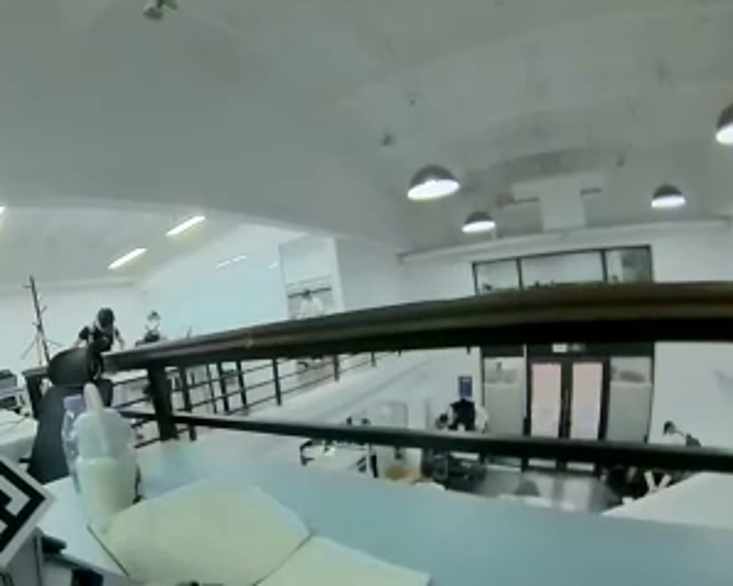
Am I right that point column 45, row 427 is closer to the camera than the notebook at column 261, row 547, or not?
No.
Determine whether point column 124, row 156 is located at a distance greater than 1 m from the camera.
Yes.
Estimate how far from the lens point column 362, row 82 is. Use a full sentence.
The z-distance from the camera to point column 362, row 82 is 4.34 m.
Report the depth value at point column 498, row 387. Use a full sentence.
Point column 498, row 387 is at a depth of 8.09 m.
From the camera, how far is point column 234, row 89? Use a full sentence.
The distance from the camera to point column 234, row 89 is 3.67 m.
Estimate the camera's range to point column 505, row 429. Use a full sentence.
In this image, the depth of point column 505, row 429 is roughly 7.89 m.
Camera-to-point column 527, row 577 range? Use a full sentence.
Point column 527, row 577 appears at a camera distance of 0.31 m.
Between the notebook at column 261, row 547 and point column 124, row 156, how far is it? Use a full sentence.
Between point column 124, row 156 and the notebook at column 261, row 547, the distance is 3.09 m.
